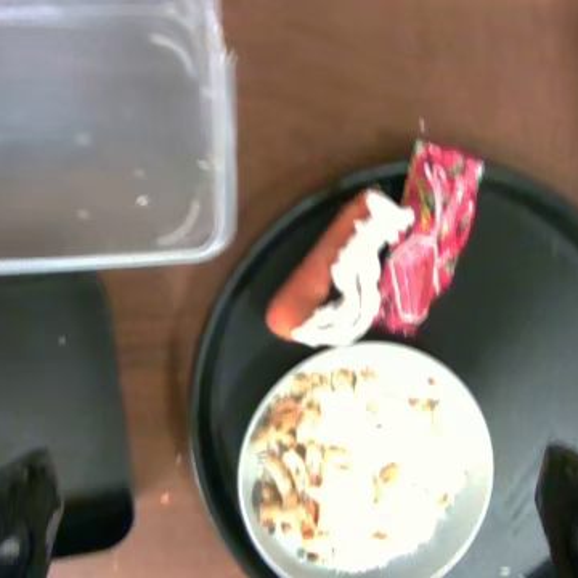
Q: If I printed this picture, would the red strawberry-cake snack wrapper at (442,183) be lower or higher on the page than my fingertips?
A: In the picture, the red strawberry-cake snack wrapper at (442,183) appears higher than the fingertips.
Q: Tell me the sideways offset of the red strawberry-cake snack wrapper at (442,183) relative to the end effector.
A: It comes to 10.0 cm right.
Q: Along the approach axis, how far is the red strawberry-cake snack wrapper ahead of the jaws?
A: 30.0 cm.
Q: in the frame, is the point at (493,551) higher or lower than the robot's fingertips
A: In the frame, the point at (493,551) appears lower than the robot's fingertips.
